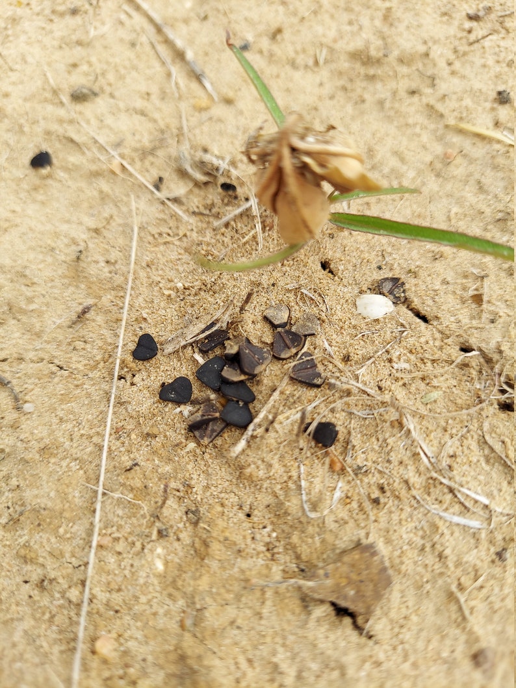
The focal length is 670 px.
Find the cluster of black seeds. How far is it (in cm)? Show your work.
Location: (242, 373)
Endpoints: (160, 394), (313, 355)
Span in the image = √((313 − 160)² + (394 − 355)²) = 158 px
Real span ≈ 2.6 cm
Distance from the camera = focal length × real span / span in the image = 670 × 2.6 / 158 = 11.0 cm
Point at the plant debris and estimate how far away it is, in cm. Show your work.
Location: (303, 175)
Endpoints: (296, 242), (301, 115)
Span in the image = √((301 − 296)² + (242 − 115)²) = 127 px
Real span ≈ 1.9 cm
Distance from the camera = focal length × real span / span in the image = 670 × 1.9 / 127 = 10.0 cm
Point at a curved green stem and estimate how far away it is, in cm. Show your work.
Location: (249, 263)
Endpoints: (198, 264), (303, 246)
Span in the image = √((303 − 198)² + (264 − 246)²) = 107 px
Real span ≈ 1.7 cm
Distance from the camera = focal length × real span / span in the image = 670 × 1.7 / 107 = 10.6 cm
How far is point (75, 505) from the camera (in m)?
0.10
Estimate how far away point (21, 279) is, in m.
0.12
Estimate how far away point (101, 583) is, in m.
0.10
